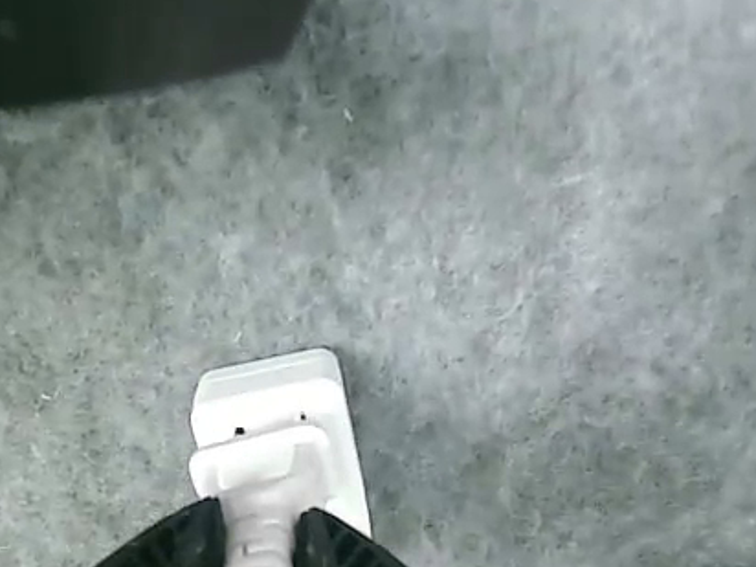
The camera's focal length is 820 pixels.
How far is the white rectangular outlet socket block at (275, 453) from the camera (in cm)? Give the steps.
True span ≈ 3.1 cm
Edge pixels: (192, 470), (352, 439)
Span in pixels = sqrt((352 - 192)^2 + (470 - 439)^2) = 163 px
Depth = focal length * true span / span in pixels = 820 * 3.1 / 163 = 15.6 cm
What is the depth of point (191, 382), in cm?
17.3
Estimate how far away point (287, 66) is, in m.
0.149
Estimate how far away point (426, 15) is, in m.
0.146
